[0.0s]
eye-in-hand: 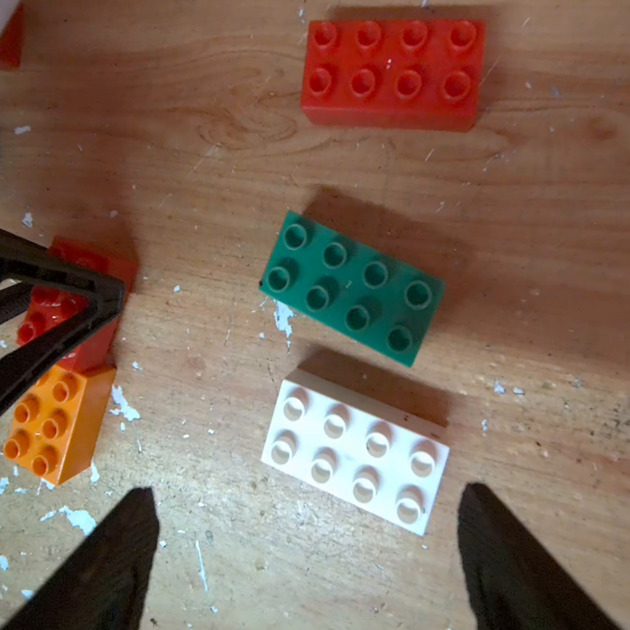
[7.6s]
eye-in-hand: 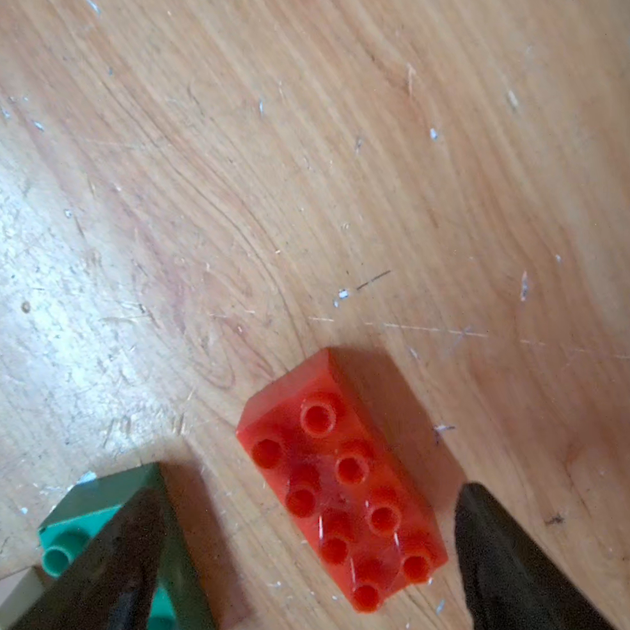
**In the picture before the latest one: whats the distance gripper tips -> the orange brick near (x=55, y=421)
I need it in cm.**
14.9 cm.

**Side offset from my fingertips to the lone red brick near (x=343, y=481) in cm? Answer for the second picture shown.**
Right 0.8 cm.

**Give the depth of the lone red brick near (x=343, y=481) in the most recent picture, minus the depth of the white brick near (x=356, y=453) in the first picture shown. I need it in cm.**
-4.0 cm.

